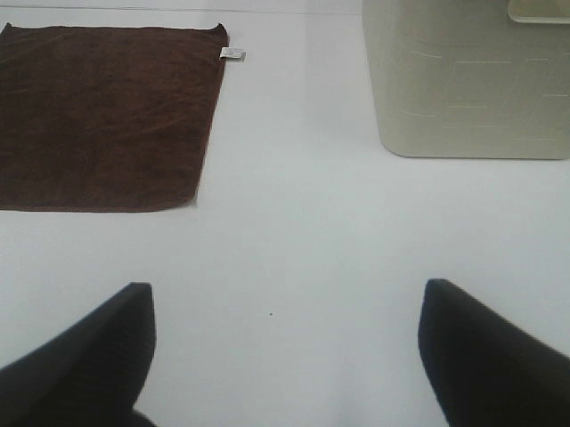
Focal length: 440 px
Question: How far is the point at x=69, y=62 from the point at x=29, y=173, in mm? No need to be exact.
Answer: 203 millimetres.

Question: please estimate depth for the point at x=176, y=124
Answer in mm. No need to be exact.
Answer: 532 millimetres.

Question: How much distance separates the camera from the point at x=289, y=390, in mm? No need to be exact.
Answer: 343 millimetres.

Question: I'd like to know which is nearer the camera: the point at x=69, y=62 or the point at x=18, y=294.
Answer: The point at x=18, y=294.

Question: Check whether the point at x=29, y=173 lies at a greater depth than the point at x=16, y=389.
Answer: Yes.

Question: Between the point at x=18, y=294 and the point at x=302, y=122, how far is it, in mm? No need to be exact.
Answer: 341 millimetres.

Question: how far between the point at x=16, y=389 and the point at x=289, y=390
Answer in mm. No need to be exact.
Answer: 301 millimetres.

